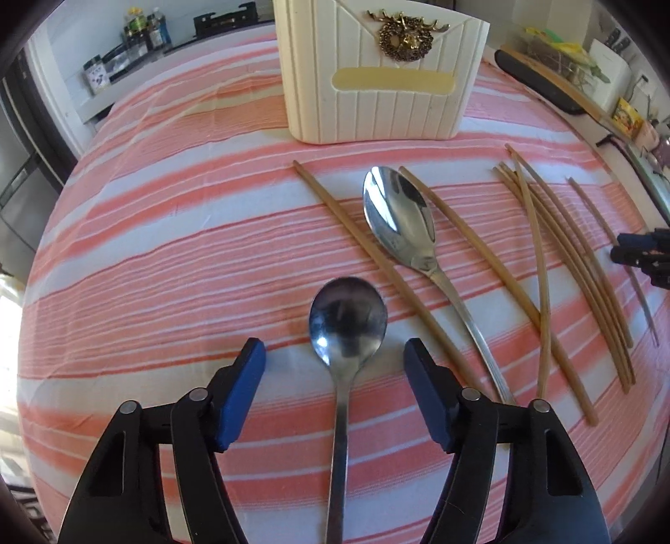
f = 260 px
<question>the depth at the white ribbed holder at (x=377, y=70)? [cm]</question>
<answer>about 13.5 cm</answer>
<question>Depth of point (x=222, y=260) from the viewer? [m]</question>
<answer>about 0.143 m</answer>
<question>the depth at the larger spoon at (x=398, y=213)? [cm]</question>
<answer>about 13.7 cm</answer>
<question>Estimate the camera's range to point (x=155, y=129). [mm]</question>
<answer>about 227 mm</answer>
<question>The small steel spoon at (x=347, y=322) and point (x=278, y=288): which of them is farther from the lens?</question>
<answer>point (x=278, y=288)</answer>
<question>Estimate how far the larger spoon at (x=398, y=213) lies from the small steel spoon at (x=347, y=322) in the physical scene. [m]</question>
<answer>about 0.069 m</answer>
